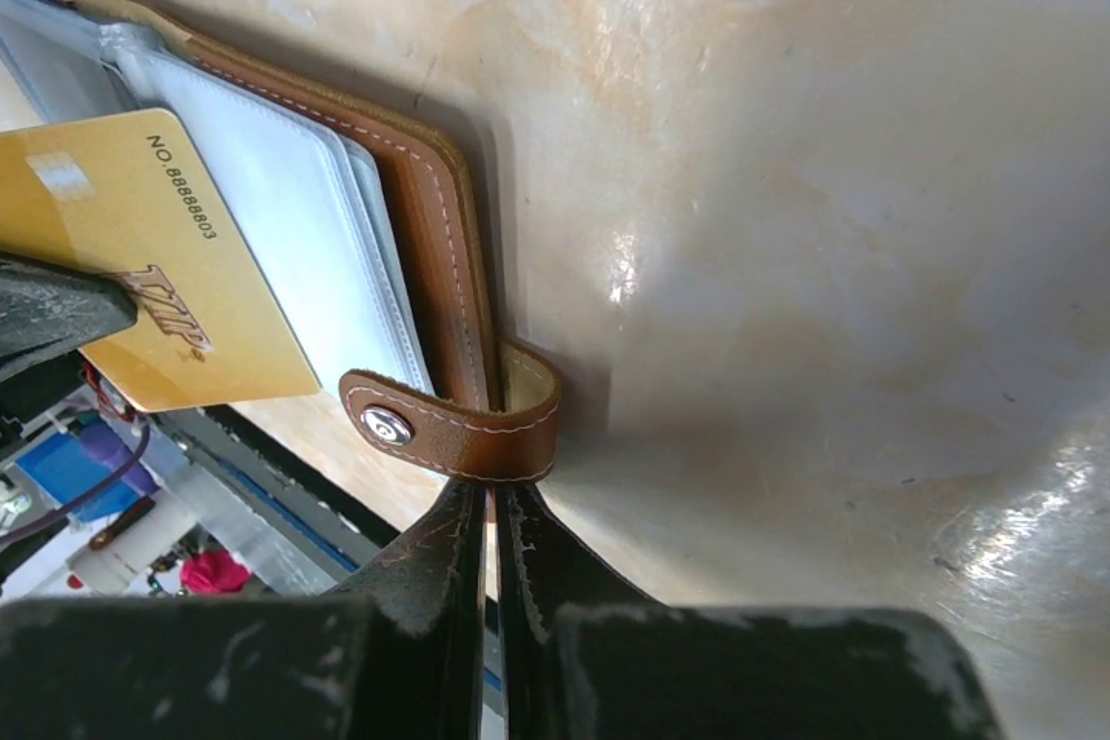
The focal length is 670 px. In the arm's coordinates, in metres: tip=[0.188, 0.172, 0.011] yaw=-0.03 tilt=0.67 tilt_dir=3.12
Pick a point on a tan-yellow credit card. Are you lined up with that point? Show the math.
Tan-yellow credit card: at (87, 196)
Where the gripper would land if it went straight down: (501, 459)
Gap right in the image ≈ -0.085 m
Gap up in the image ≈ 0.046 m
Image right, in the arm's axes = (cos(yaw), sin(yaw)) = (cos(-0.03), sin(-0.03)) = (1.000, -0.030)
Image up, in the arm's axes = (-sin(yaw), cos(yaw)) = (0.030, 1.000)
Move = gap right × image right + gap up × image up = -0.085 × (1.000, -0.030) + 0.046 × (0.030, 1.000) = (-0.084, 0.049) m
Target = tip + move = (0.188, 0.172) + (-0.084, 0.049) = (0.104, 0.221) m
Length of the move = √((-0.084)² + 0.049²) = 0.097 m
Lined up (within 0.02 m)? 0.097 ≥ 0.02, so no
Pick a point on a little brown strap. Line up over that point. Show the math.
Little brown strap: at (477, 446)
Where the gripper would land if it went straight down: (501, 459)
Gap right in the image ≈ 0.010 m (as if seen from straight overhead; perspective puts the point's pixel left of the landing spot)
Gap up in the image ≈ 0.035 m
Image right, in the arm's axes = (cos(yaw), sin(yaw)) = (cos(-0.03), sin(-0.03)) = (1.000, -0.030)
Image up, in the arm's axes = (-sin(yaw), cos(yaw)) = (0.030, 1.000)
Move = gap right × image right + gap up × image up = 0.010 × (1.000, -0.030) + 0.035 × (0.030, 1.000) = (0.011, 0.035) m
Target = tip + move = (0.188, 0.172) + (0.011, 0.035) = (0.199, 0.207) m
Length of the move = √(0.011² + 0.035²) = 0.037 m
Lined up to begin with (within 0.02 m)? 0.037 ≥ 0.02, so no
